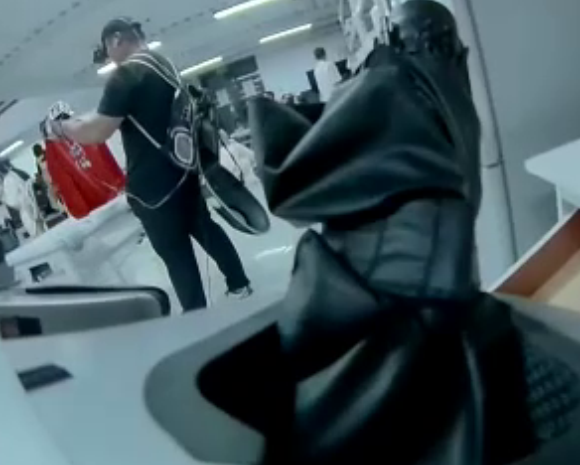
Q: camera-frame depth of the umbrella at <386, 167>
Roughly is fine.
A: 80 millimetres.
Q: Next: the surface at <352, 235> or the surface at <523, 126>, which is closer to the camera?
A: The surface at <352, 235>.
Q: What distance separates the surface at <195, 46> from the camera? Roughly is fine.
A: 3580 millimetres.
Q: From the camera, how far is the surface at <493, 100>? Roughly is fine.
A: 533 millimetres.
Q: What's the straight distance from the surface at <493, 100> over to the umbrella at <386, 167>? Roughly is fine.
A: 686 millimetres.
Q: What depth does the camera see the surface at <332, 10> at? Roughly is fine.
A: 3017 millimetres.
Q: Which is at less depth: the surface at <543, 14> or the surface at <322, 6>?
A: The surface at <543, 14>.
